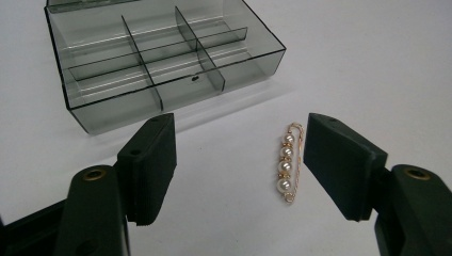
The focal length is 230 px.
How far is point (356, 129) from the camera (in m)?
0.228
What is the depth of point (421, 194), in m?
0.061
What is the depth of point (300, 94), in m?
0.243
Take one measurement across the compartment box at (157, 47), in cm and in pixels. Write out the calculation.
Actual span ≈ 18.3 cm
Opposite edges: (59, 69), (263, 24)
Span in the image = √((263 - 59)² + (69 - 24)²) = 209 px
